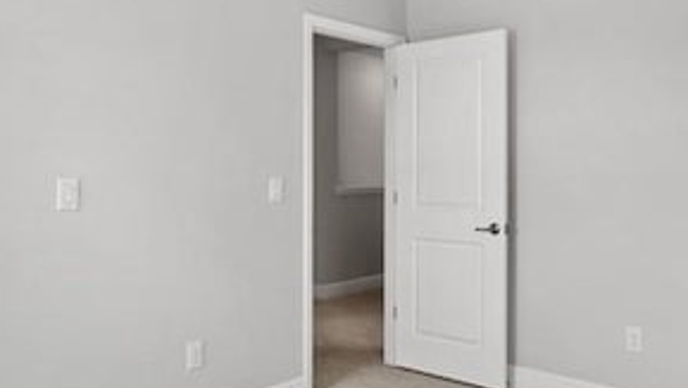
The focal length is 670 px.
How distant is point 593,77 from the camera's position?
3.56 m

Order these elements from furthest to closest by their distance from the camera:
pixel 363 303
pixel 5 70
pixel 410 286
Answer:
pixel 363 303 > pixel 410 286 > pixel 5 70

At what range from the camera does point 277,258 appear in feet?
11.7

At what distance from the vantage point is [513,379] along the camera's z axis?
12.7 ft

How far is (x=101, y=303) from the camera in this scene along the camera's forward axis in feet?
9.29

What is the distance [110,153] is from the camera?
2847mm

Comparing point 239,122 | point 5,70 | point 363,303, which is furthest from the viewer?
point 363,303

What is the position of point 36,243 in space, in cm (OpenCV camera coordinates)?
(-119, 19, 264)

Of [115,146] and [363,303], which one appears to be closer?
[115,146]

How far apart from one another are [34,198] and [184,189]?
676mm

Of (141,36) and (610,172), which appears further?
(610,172)

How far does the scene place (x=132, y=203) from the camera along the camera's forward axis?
9.62 feet

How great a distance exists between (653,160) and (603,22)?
2.58 feet

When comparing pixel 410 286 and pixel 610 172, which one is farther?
pixel 410 286

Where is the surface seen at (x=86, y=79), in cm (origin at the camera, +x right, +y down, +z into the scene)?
(-105, -47, 276)

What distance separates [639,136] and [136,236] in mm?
2518

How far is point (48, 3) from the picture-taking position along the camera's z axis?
104 inches

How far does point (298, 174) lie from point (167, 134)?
841mm

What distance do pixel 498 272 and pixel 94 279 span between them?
2.17m

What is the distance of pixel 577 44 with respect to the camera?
142 inches

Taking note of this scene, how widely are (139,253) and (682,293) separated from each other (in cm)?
260

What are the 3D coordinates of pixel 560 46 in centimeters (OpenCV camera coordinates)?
(121, -83, 368)

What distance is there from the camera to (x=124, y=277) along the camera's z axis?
291 centimetres
